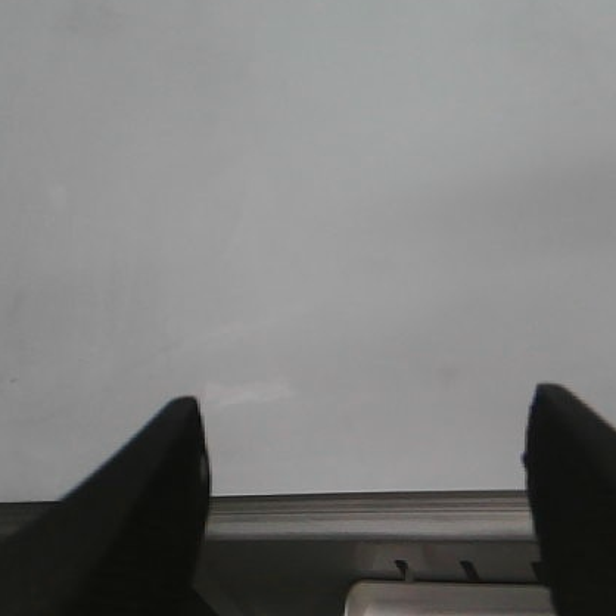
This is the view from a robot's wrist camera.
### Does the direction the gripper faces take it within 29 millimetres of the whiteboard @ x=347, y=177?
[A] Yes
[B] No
[A]

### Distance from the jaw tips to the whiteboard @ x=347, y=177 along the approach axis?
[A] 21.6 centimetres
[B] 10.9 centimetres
[A]

